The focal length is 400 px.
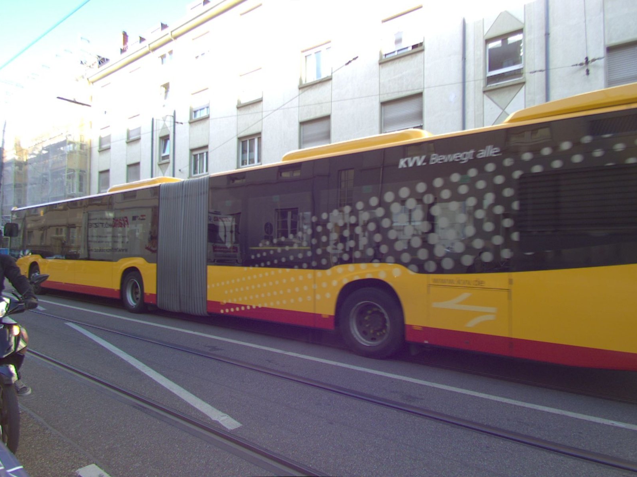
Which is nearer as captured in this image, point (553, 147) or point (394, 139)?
point (553, 147)

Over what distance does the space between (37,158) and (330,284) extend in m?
36.2

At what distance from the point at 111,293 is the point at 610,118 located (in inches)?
380

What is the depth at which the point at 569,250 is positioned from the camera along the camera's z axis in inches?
160

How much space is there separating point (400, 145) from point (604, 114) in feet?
6.87

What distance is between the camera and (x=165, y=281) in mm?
8170

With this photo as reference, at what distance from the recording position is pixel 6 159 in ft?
121

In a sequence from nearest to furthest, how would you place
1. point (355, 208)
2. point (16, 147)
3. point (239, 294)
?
1. point (239, 294)
2. point (355, 208)
3. point (16, 147)

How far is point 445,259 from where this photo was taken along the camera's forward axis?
4825 millimetres

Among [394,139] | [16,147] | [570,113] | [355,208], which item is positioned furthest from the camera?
[16,147]

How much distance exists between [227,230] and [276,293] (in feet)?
5.18

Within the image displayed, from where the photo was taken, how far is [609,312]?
391 centimetres

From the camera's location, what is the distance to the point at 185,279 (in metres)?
7.63

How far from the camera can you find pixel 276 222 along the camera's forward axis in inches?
373

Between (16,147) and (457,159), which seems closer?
(457,159)

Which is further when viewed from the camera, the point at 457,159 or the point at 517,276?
the point at 457,159

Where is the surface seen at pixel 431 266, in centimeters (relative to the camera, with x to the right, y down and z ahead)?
(136, 34, 488)

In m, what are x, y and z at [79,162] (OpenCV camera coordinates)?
(-18.88, -5.82, 30.37)

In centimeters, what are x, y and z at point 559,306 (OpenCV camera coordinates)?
(240, 67, 412)

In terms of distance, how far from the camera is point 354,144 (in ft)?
19.0

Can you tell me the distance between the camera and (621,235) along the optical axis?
3.89 metres

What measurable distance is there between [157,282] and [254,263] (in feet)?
9.60

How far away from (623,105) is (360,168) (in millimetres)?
2862
